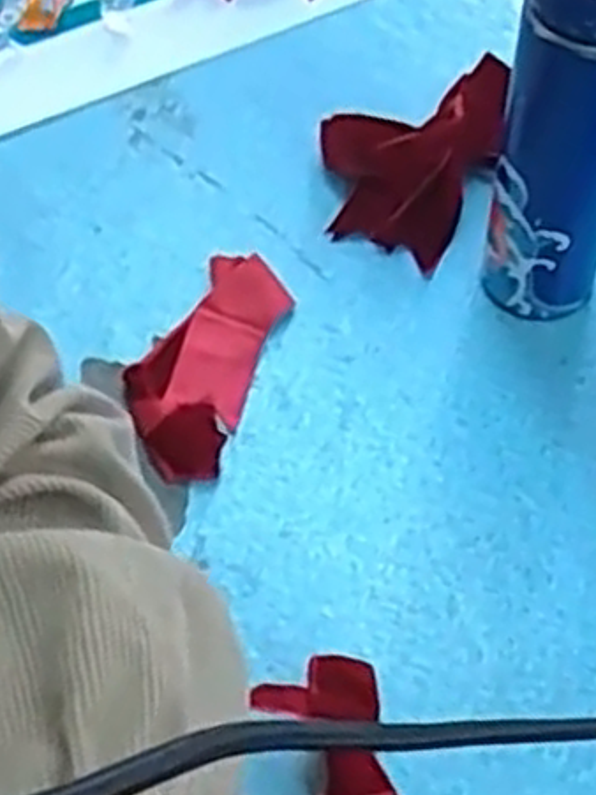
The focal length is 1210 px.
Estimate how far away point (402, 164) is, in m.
0.700
